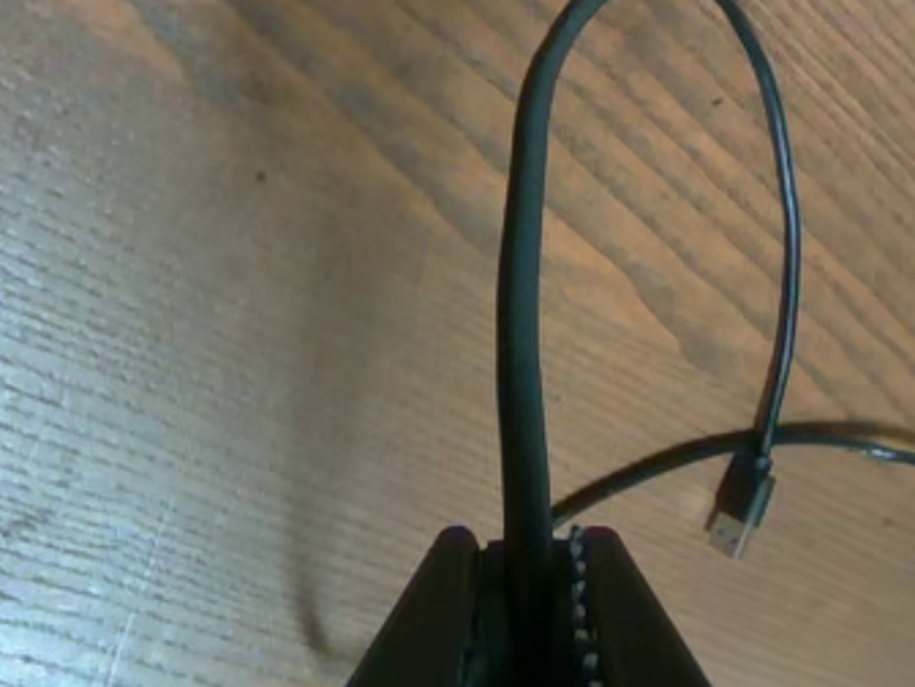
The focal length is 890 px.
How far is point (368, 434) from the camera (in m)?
0.238
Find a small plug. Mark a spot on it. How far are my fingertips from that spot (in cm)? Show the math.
Where the fingertips would meet: pixel (523, 579), depth ≈ 9.5 cm
Small plug: pixel (747, 486), depth ≈ 29.7 cm
Ahead = object depth − fingertip depth = 29.7 − 9.5 = 20.2 cm
Right of the fingertips ≈ 7.3 cm
Down from the fingertips ≈ 4.0 cm
Total distance = √(ahead² + right² + down²) = √(20.2² + 7.3² + 4.0²) = 21.8 cm
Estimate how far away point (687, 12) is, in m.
0.249
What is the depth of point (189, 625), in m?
0.229
